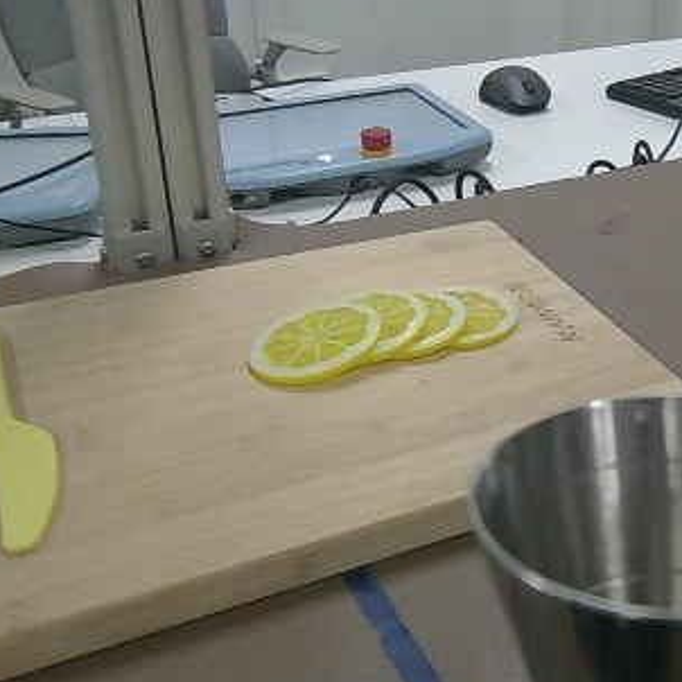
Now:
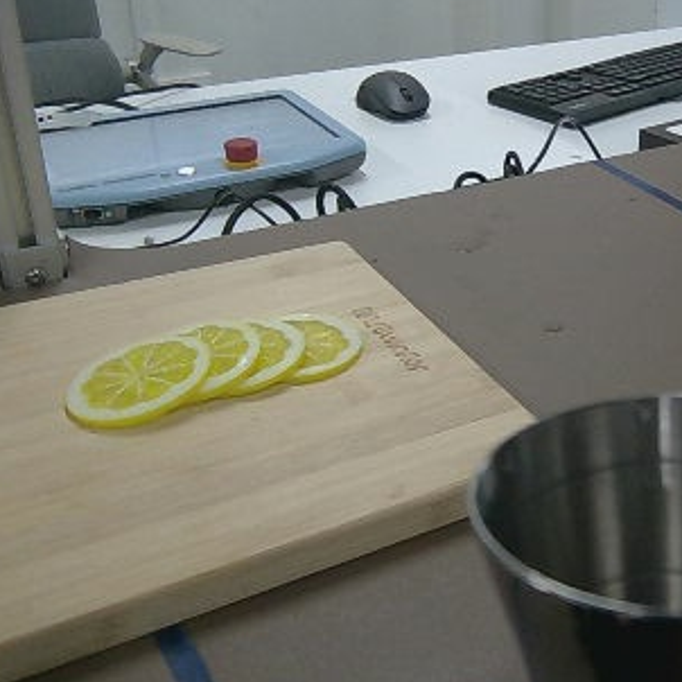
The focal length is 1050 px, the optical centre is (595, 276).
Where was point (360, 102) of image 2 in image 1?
[482, 96]
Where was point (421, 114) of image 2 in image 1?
[542, 107]
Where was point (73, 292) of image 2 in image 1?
[242, 262]
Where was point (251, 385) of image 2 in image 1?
[419, 349]
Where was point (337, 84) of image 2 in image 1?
[460, 79]
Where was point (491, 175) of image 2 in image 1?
[620, 163]
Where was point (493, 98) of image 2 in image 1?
[611, 92]
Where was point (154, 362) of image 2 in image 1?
[329, 326]
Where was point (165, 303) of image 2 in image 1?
[330, 274]
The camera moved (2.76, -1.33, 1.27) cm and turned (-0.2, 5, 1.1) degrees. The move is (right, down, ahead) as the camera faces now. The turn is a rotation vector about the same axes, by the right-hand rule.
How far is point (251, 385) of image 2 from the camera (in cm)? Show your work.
In image 1: (419, 349)
Lens distortion: small
With the camera's turn undone = (419, 349) rotated by (0.2, -5, -1.1) degrees = (325, 351)
Parallax in x = 325 - 251 = 74 px
Pixels from centre = 325 - 595 = -270 px
Depth = (focal length * move right - pixels from centre * move ahead) / parallax = (1050 * 2.76 - (-270) * 1.27) / 74 = (2898 - (-342.9)) / 74 = 3240.9 / 74 = 43.8 cm
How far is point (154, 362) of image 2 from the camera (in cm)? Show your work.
In image 1: (329, 326)
Lens distortion: small
With the camera's turn undone = (329, 326) rotated by (0.2, -5, -1.1) degrees = (230, 330)
Parallax in x = 230 - 154 = 76 px
Pixels from centre = 230 - 595 = -365 px
Depth = (focal length * move right - pixels from centre * move ahead) / parallax = (1050 * 2.76 - (-365) * 1.27) / 76 = (2898 - (-463.55)) / 76 = 3361.55 / 76 = 44.2 cm
